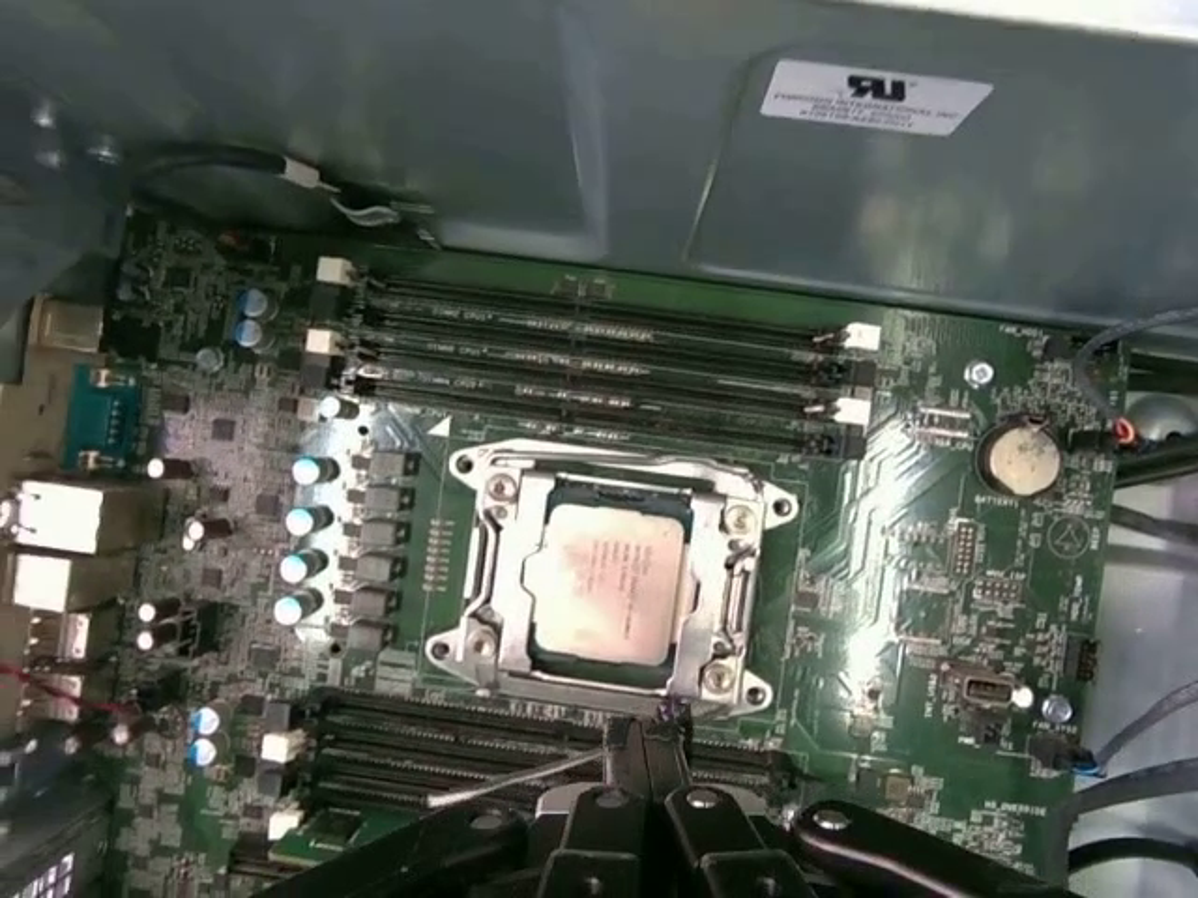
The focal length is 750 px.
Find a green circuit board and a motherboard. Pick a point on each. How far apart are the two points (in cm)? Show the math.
Green circuit board: pixel (918, 579), depth ≈ 21.9 cm
Motherboard: pixel (496, 504), depth ≈ 21.7 cm
Gap in the image plane ≈ 12.6 cm
Depth gap = 21.9 − 21.7 = 0.2 cm
Total distance = √(gap in the image plane² + depth gap²) = √(12.6² + 0.2²) = 12.6 cm
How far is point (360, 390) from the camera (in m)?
0.22
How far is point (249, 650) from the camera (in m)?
0.23
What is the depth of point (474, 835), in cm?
9.8
